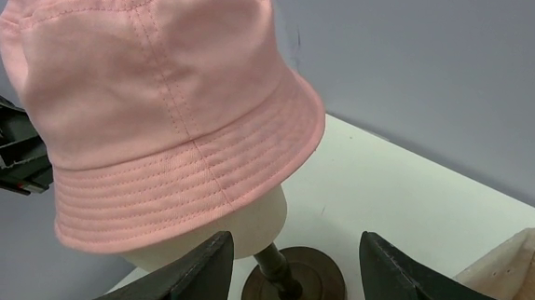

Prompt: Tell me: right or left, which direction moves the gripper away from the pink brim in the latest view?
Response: Right

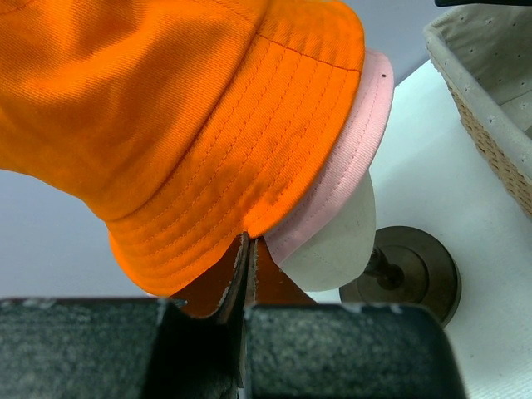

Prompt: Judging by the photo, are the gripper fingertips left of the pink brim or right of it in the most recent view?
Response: Left

